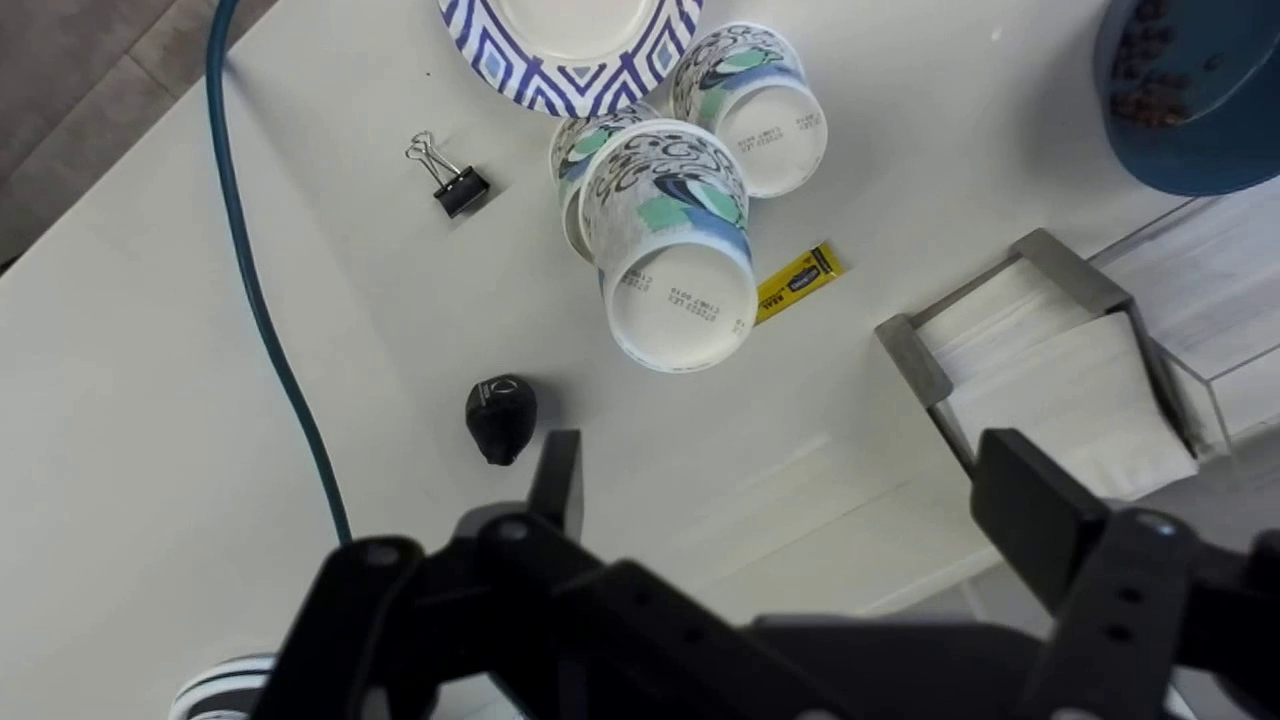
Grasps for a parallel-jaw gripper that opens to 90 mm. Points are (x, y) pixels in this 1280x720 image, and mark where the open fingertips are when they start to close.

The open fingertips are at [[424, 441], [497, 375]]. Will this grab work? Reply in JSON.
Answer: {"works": false, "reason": "slips"}

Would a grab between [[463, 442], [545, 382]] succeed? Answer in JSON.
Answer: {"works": true}

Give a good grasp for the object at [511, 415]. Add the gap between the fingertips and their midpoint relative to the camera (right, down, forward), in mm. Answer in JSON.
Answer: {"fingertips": [[455, 405], [548, 420]], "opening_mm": 73, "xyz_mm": [-112, 37, 575]}

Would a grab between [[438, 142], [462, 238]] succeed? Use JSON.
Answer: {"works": true}

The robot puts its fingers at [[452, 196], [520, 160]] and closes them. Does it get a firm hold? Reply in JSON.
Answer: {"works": false, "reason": "finger_hits_object"}

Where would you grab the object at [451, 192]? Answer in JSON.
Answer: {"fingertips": [[441, 163], [483, 210]]}

